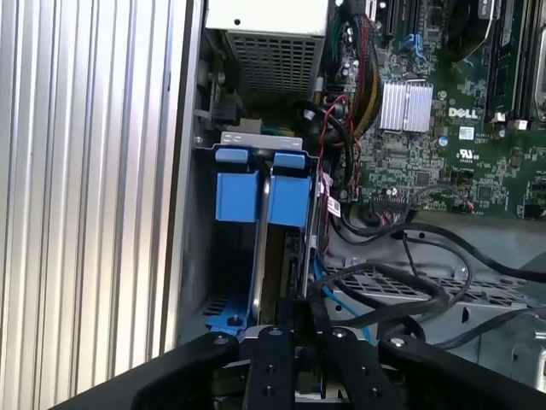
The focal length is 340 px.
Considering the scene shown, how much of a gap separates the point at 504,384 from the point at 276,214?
12.3 centimetres

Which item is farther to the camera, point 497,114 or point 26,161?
point 26,161

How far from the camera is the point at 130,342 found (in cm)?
33.9

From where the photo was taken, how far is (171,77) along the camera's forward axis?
34.1 centimetres

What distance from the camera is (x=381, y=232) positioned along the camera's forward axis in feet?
1.01

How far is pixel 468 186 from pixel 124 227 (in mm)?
336

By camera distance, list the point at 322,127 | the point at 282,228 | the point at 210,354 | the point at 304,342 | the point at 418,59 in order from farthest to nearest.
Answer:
the point at 418,59 → the point at 322,127 → the point at 282,228 → the point at 304,342 → the point at 210,354

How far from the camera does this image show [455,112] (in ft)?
1.01

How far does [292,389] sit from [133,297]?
30.4cm

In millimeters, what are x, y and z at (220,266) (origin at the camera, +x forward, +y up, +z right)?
(292, -49, -45)

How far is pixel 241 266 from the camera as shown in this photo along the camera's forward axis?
12.81 inches

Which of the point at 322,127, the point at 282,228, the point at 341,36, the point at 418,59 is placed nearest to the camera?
the point at 282,228

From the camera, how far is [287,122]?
315 millimetres

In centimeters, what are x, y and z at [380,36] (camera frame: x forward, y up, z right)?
(31.0, 16.0, 9.9)

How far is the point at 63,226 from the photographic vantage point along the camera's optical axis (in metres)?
0.34

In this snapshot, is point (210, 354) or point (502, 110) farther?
point (502, 110)

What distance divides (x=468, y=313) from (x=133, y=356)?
1.005ft

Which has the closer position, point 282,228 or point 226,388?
point 226,388

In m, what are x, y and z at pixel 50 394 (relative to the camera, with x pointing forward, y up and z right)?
(0.338, -0.187, -0.224)

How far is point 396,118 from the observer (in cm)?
30.7

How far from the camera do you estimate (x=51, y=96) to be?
34.2 cm

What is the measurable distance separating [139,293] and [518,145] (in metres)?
0.39

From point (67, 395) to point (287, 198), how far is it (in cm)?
32.8
